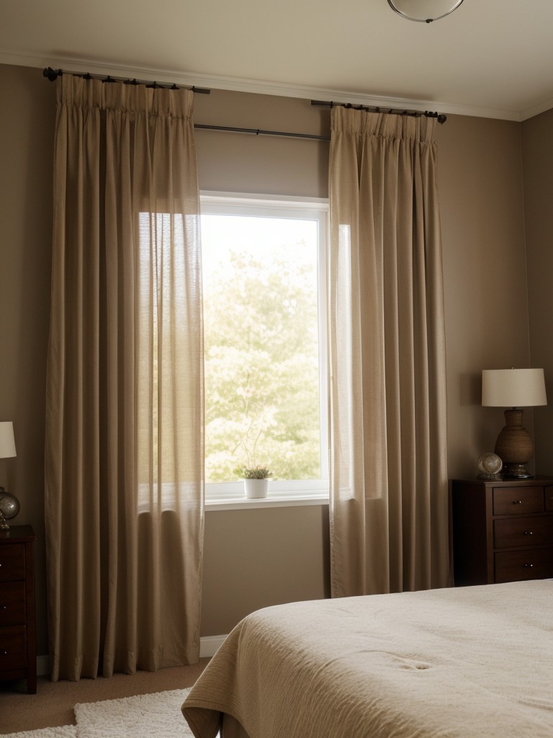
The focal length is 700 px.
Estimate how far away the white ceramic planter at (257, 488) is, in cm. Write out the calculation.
Opposite edges: (244, 488), (268, 488)
Real size ≈ 13.3 cm
Size in the image = 268 − 244 = 24 px
Depth = focal length × real size ÷ size in the image = 700 × 13.3 ÷ 24 = 387.9 cm
